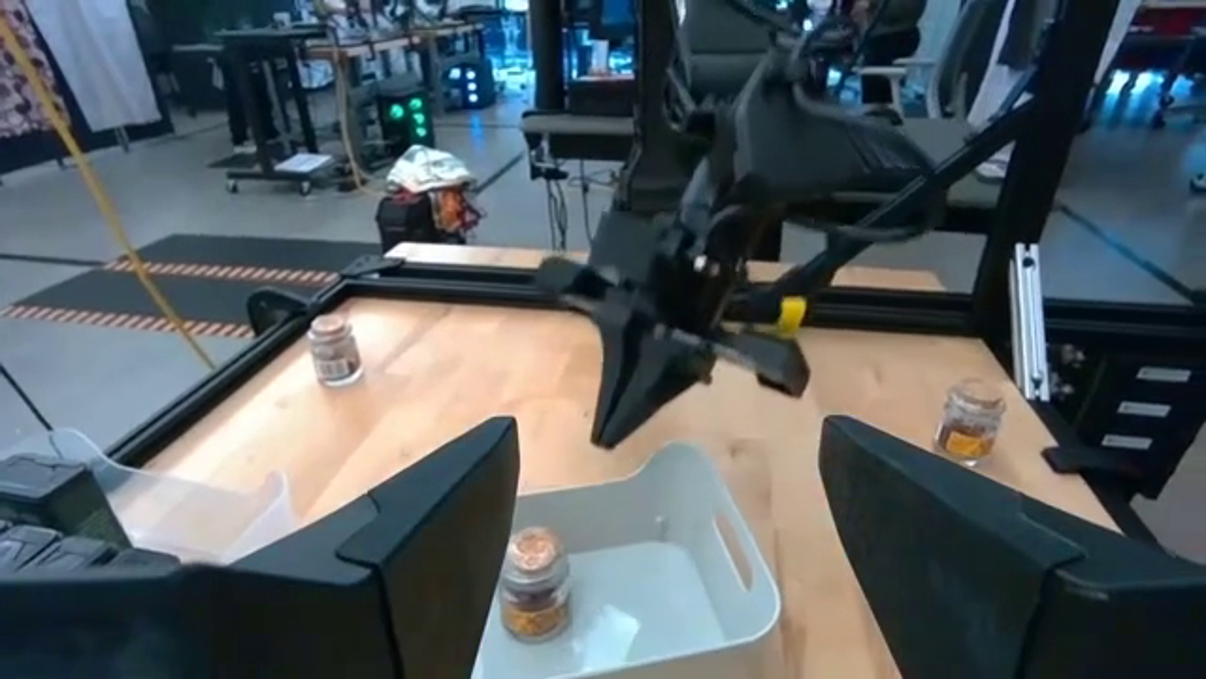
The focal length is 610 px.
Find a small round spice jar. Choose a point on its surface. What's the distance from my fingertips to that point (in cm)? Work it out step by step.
Where the fingertips would meet: pixel (664, 452), depth ≈ 11.0 cm
Small round spice jar: pixel (534, 585), depth ≈ 32.1 cm
Ahead = object depth − fingertip depth = 32.1 − 11.0 = 21.1 cm
Right of the fingertips ≈ -4.9 cm
Down from the fingertips ≈ 10.7 cm
Distance = √(ahead² + right² + down²) = √(21.1² + (-4.9)² + 10.7²) = 24.2 cm
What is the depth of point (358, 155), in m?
4.41
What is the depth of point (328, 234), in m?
3.37
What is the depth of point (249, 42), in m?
3.88
